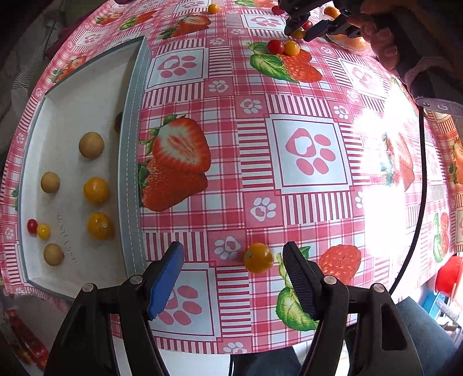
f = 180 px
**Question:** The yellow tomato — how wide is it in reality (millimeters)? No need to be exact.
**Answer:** Probably around 21 millimeters.

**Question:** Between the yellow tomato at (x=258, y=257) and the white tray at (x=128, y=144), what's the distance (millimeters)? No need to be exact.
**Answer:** Estimated: 130 millimeters.

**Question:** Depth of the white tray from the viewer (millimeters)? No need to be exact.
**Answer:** It's about 120 millimeters away.

